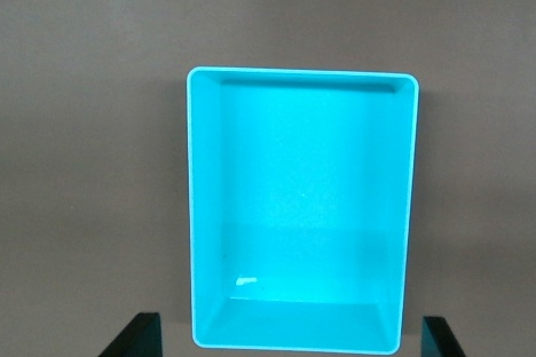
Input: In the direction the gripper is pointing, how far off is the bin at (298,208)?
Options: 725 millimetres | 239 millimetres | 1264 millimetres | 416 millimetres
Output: 416 millimetres
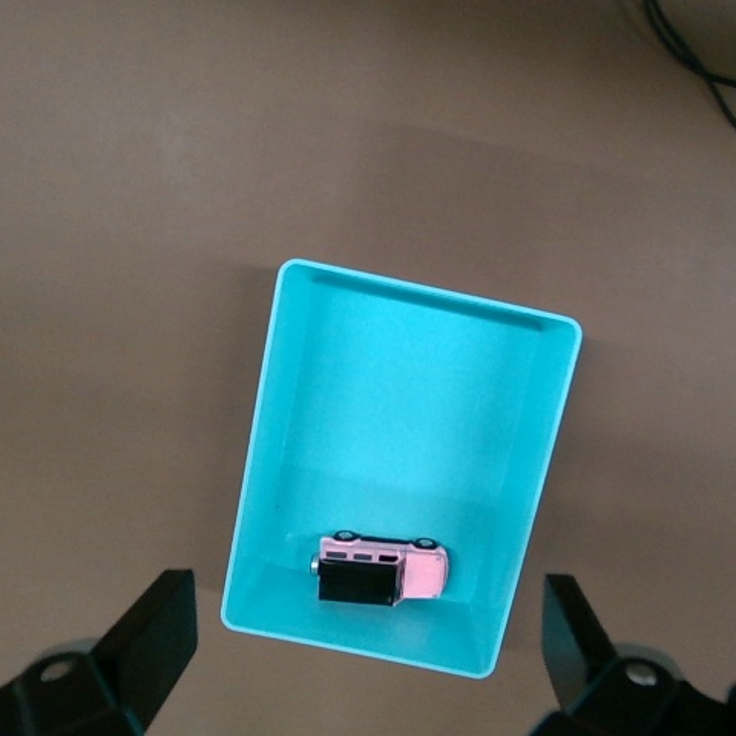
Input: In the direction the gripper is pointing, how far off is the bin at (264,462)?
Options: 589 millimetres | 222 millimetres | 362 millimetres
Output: 362 millimetres
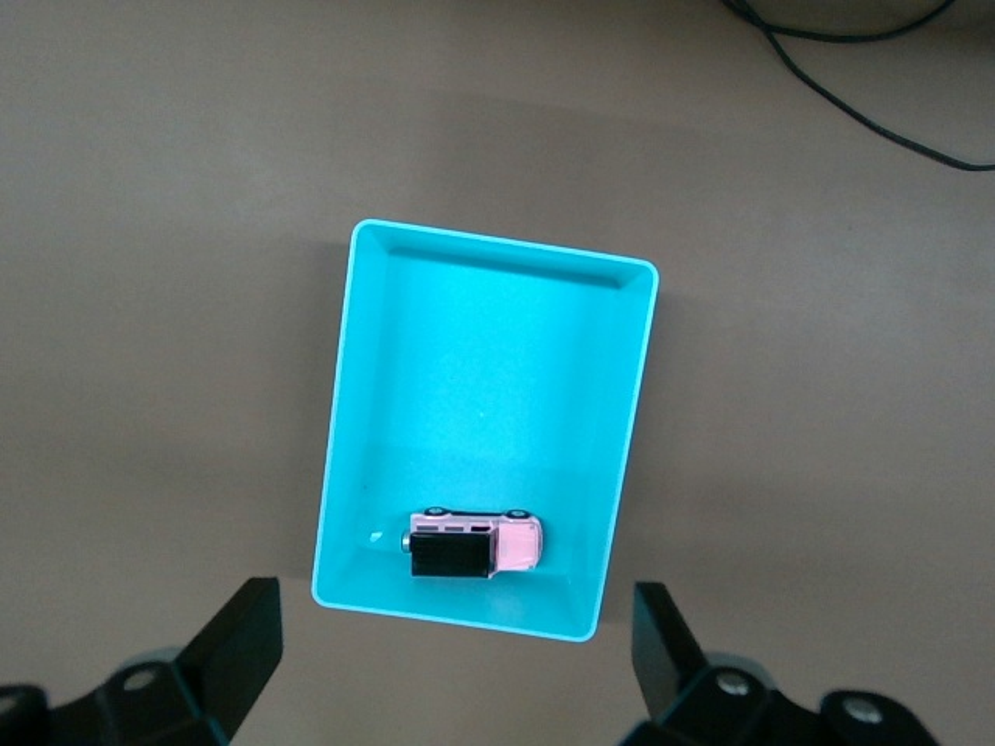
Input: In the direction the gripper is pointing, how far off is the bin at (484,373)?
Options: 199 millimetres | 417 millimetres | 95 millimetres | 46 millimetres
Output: 417 millimetres
